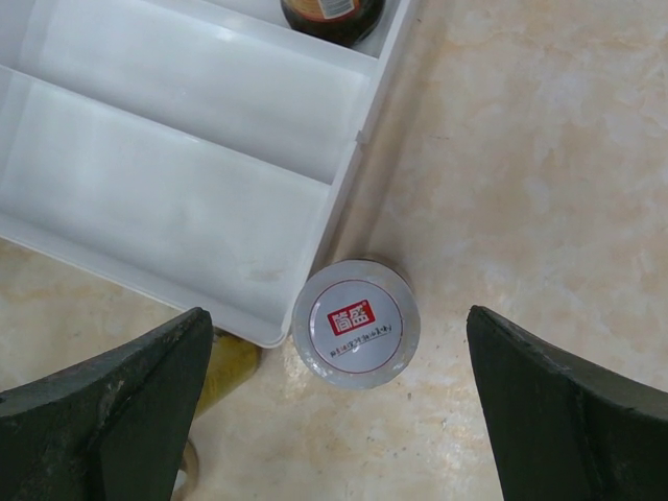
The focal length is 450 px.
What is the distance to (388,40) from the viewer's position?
25.9 centimetres

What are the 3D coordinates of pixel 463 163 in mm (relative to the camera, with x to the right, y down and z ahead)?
(86, -57, 295)

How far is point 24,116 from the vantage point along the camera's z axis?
33.7 centimetres

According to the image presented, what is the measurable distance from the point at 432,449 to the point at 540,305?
0.12 metres

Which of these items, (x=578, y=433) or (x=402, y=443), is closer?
(x=578, y=433)

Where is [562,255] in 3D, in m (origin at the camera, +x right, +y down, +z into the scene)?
(0.149, 0.003, 0.288)

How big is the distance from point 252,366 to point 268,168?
0.439 ft

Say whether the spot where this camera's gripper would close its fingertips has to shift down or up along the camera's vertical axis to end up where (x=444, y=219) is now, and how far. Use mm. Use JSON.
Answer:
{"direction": "up", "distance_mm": 42}

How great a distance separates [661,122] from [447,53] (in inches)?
5.63

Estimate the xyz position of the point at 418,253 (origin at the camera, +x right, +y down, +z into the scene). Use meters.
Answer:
(0.057, 0.002, 0.301)

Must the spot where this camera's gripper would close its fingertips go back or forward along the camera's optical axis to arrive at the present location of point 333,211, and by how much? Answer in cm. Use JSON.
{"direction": "forward", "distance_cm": 12.1}

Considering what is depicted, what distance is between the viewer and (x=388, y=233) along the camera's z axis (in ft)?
1.00

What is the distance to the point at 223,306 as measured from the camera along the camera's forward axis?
31.9 centimetres

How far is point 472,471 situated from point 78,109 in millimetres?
377

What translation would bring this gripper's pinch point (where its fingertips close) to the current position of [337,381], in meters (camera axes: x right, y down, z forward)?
(0.000, 0.041, 0.065)

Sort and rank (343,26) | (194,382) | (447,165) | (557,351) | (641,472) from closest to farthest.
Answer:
(641,472) → (557,351) → (194,382) → (343,26) → (447,165)

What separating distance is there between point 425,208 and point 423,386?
0.396 feet

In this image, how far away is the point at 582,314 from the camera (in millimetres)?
287

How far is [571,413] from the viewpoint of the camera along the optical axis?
79 mm

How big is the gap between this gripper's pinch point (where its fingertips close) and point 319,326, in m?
0.07

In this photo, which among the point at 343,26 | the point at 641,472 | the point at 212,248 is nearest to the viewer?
the point at 641,472

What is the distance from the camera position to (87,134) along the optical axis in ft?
1.09

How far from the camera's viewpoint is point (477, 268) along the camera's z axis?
29.6 centimetres

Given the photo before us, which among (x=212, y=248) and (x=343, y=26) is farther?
(x=212, y=248)

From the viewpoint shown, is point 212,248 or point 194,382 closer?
point 194,382

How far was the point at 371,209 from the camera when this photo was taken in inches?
12.00

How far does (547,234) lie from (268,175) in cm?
19.0
